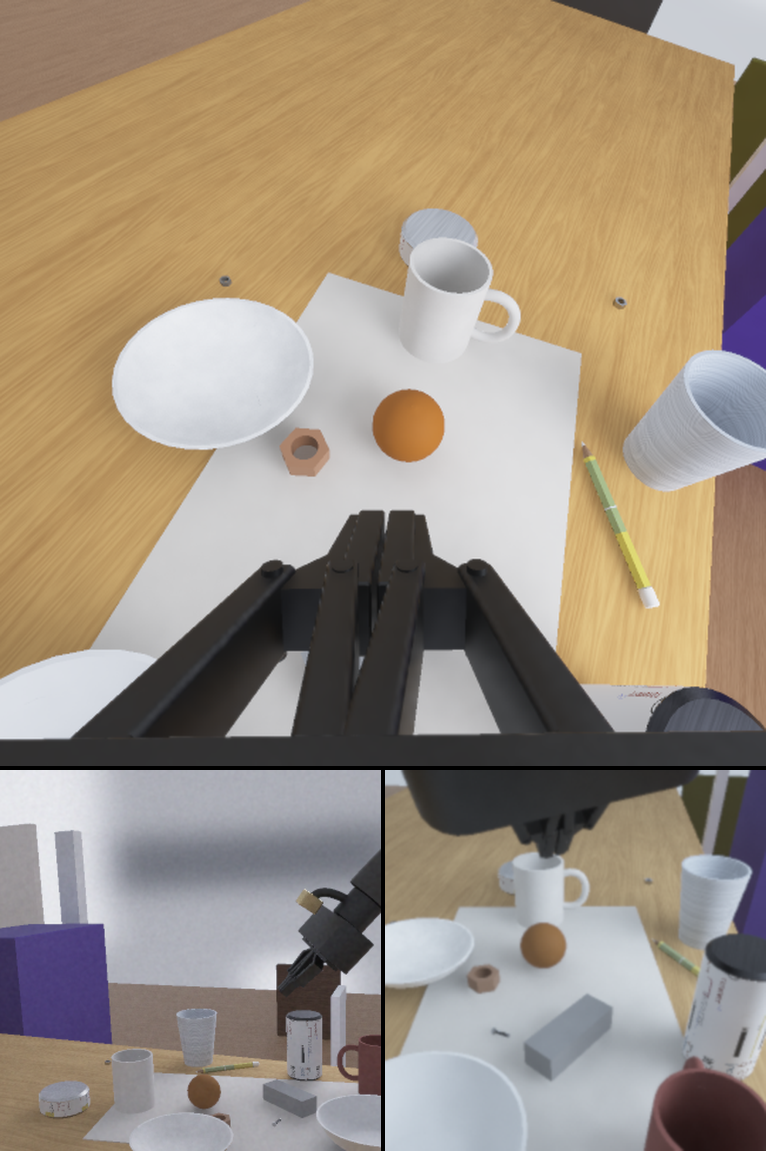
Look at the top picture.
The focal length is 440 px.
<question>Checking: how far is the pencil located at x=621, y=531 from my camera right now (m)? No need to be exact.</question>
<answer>0.32 m.</answer>
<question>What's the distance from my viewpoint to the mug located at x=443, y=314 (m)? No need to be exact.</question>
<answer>0.36 m.</answer>
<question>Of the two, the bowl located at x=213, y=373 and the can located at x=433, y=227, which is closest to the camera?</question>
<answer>The bowl.</answer>
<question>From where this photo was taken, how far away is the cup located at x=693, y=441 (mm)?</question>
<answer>288 mm.</answer>
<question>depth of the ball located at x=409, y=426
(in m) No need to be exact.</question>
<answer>0.31 m.</answer>
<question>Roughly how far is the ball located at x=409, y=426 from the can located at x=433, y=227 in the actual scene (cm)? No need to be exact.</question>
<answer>26 cm.</answer>
